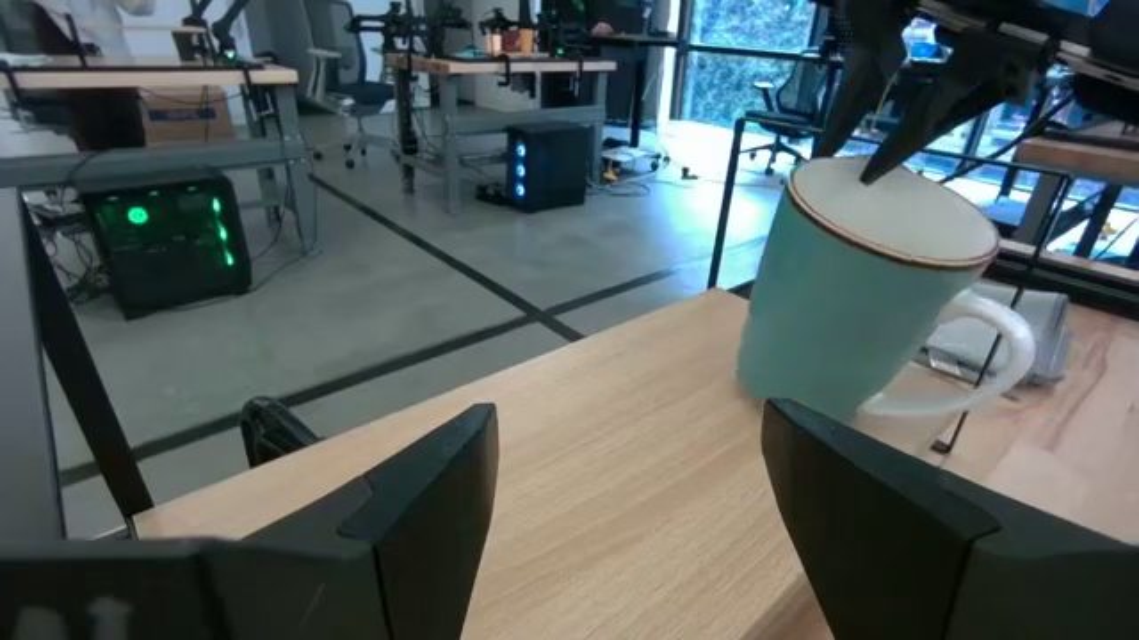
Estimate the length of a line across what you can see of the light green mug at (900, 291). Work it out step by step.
Actual size ≈ 12.7 cm
Edge pixels: (868, 411), (931, 182)
Size in pixels = √((931 − 868)² + (411 − 182)²) = 238 px
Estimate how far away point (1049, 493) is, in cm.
33.8
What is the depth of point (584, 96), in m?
4.08
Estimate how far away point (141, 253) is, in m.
2.24
